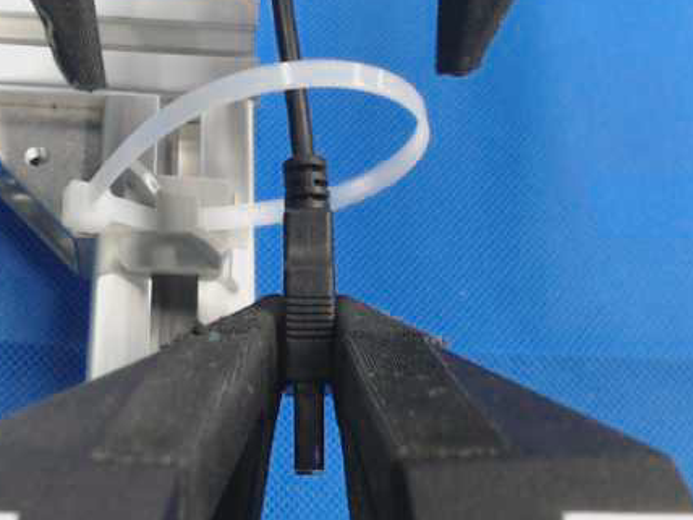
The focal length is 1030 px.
Find the distance between point (407, 200) and the camera. I need it in centimetres. roughly 24.0 cm
Find the distance between point (80, 156) and the camera. I need it in centimetres. roughly 20.1 cm
Find the distance between point (274, 94) and the camera. I need it in centimetres. roughly 24.6 cm
